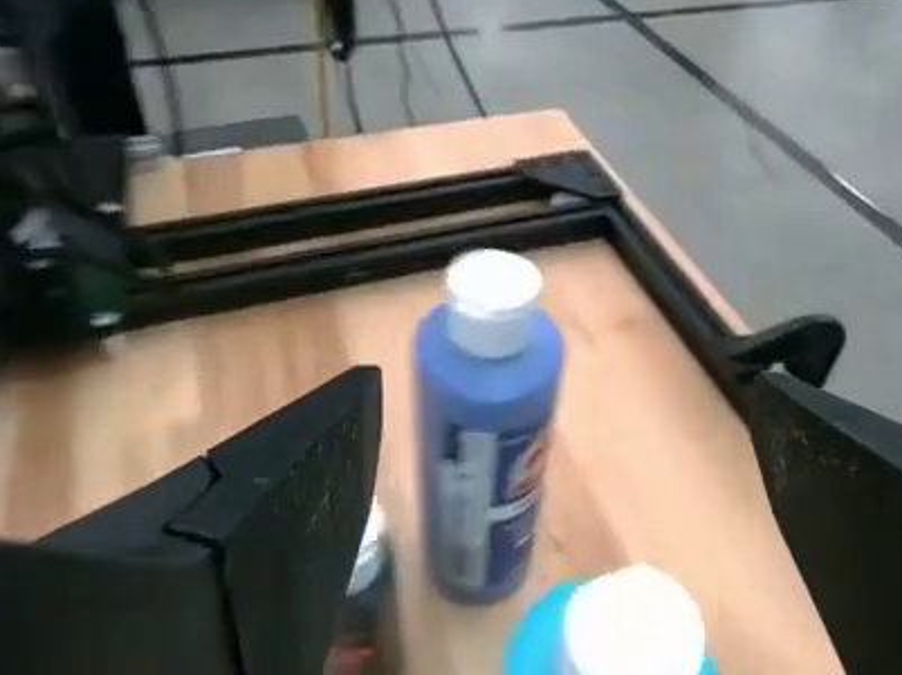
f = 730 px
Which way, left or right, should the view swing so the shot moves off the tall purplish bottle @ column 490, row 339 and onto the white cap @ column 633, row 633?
Right.
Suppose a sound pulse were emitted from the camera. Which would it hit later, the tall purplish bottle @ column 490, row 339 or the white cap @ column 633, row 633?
The tall purplish bottle.
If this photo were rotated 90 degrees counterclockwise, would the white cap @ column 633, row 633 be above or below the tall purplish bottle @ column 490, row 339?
Above.
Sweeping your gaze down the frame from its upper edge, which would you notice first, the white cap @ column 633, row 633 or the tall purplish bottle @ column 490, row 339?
The tall purplish bottle.
